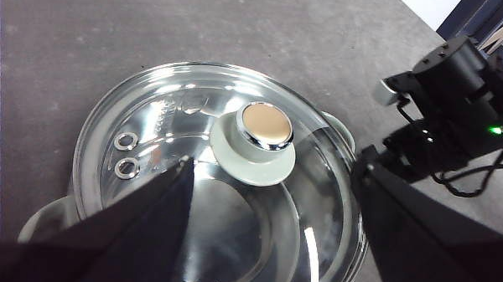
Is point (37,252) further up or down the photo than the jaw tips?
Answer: Down
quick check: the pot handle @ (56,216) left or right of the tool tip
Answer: Left
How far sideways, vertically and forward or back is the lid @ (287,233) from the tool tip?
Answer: 1.4 cm to the right, 20.5 cm down, 20.4 cm forward
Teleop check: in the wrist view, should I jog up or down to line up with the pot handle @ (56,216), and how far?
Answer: 9.7 cm down
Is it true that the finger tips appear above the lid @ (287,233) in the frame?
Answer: Yes
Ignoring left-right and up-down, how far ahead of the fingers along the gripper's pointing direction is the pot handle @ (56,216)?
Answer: Approximately 9.7 cm
